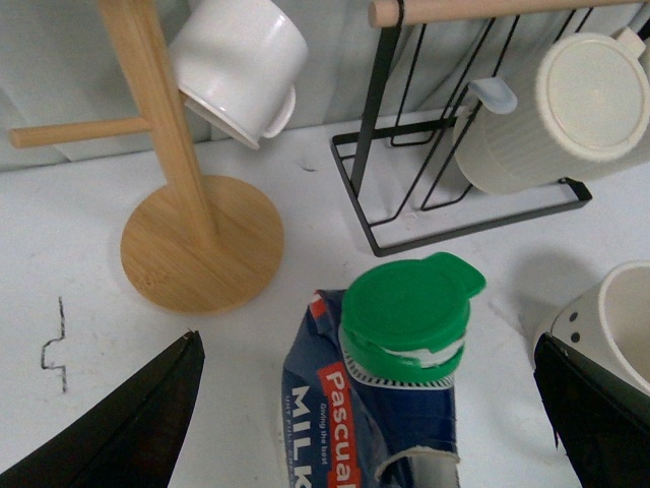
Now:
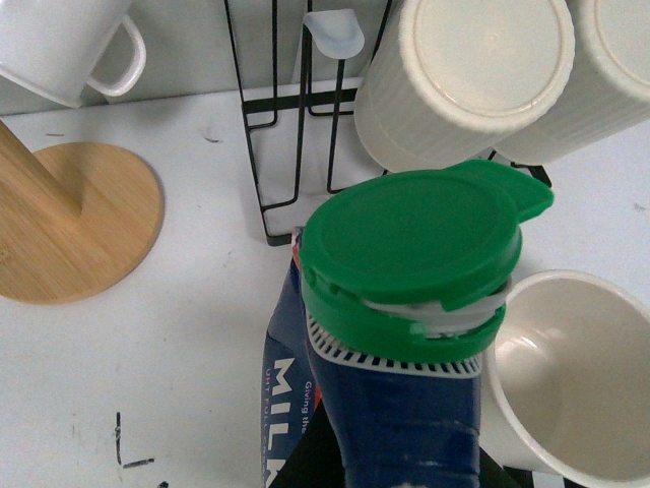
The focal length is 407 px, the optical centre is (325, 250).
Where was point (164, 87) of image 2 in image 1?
hidden
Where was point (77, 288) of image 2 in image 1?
[230, 299]
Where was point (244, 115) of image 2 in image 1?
[331, 146]
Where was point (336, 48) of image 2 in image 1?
[499, 106]
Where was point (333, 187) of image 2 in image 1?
[424, 206]
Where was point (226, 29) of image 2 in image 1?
[333, 79]
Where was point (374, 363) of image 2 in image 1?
on the gripper
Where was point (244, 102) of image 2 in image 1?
[332, 136]
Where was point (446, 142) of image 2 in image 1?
[556, 169]
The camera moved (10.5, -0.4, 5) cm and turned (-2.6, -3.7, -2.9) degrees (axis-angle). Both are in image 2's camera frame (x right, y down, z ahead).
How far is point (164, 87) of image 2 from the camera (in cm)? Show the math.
Match in image 1: hidden, so can't triangulate
Estimated depth ≈ 32.8 cm
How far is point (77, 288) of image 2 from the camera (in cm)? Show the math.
Match in image 1: (230, 299)
Lens distortion: small
Corrected for the turn = (230, 299) rotated by (2.6, 3.7, 2.9) degrees = (256, 276)
Parallax in x = 256 - 77 = 179 px
Pixels from centre = 256 - 325 = -69 px
Depth = (focal length × move right - pixels from centre × move ahead) / parallax = (407 × 10.5 - (-69) × 5) / 179 = (4273.5 - (-345)) / 179 = 4618.5 / 179 = 25.8 cm
